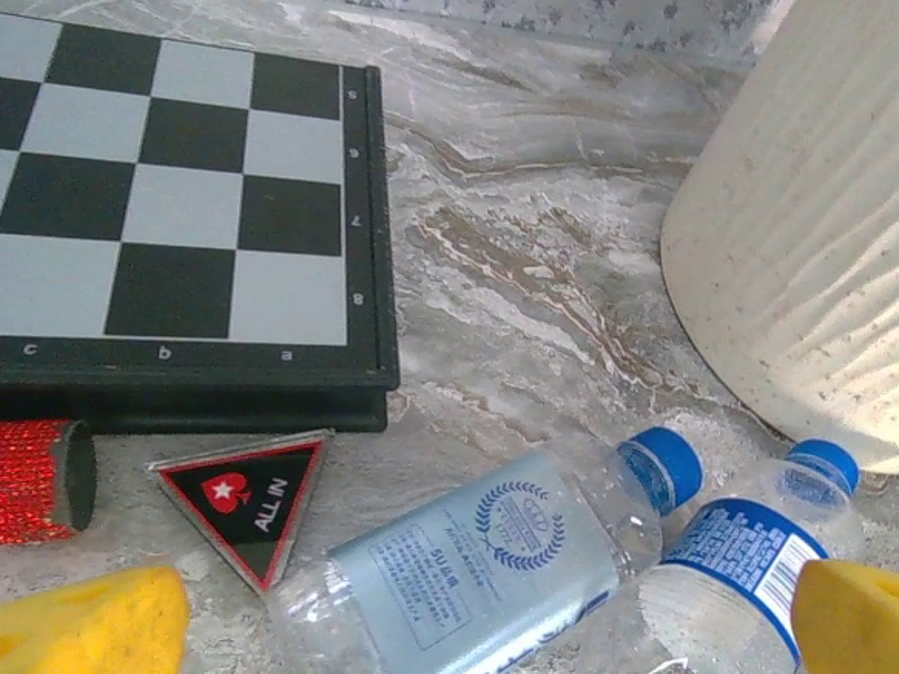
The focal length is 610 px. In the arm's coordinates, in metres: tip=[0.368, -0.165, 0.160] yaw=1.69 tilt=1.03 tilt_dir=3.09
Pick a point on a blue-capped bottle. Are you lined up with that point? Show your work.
Blue-capped bottle: pixel (471, 586)
Going straight down, the gripper lands at: (400, 662)
Offset right in the picture ~ 0.020 m
Offset up in the picture ~ 0.021 m
Picture right, in the arm's axes = (cos(yaw), sin(yaw)) = (cos(1.69), sin(1.69)) = (-0.119, 0.993)
Picture up, in the arm's axes = (-sin(yaw), cos(yaw)) = (-0.993, -0.119)
Move = offset right * picture right + offset up * picture up = 0.020 * (-0.119, 0.993) + 0.021 * (-0.993, -0.119) = (-0.023, 0.017) m
Goal = tip + move = (0.368, -0.165) + (-0.023, 0.017) = (0.345, -0.148) m
Length of the move = sqrt((-0.023)**2 + 0.017**2) = 0.029 m
Lined up (within 0.02 m)? 0.029 >= 0.02, so no
